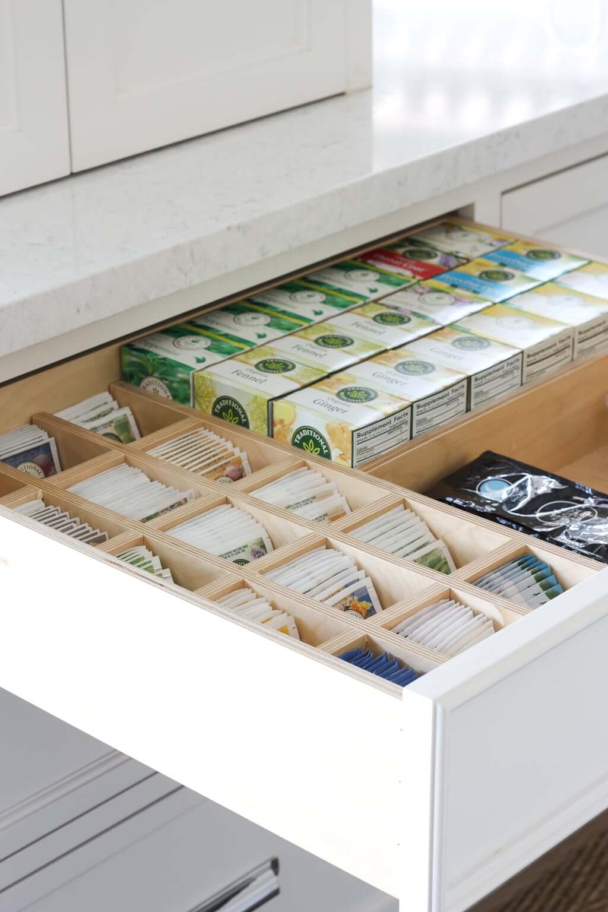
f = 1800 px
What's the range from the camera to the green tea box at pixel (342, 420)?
About 6ft.

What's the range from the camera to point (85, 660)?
About 5ft.

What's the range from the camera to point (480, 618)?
About 5ft.

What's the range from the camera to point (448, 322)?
About 6ft.

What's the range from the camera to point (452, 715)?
About 4ft.

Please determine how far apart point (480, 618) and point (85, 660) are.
About 1ft.

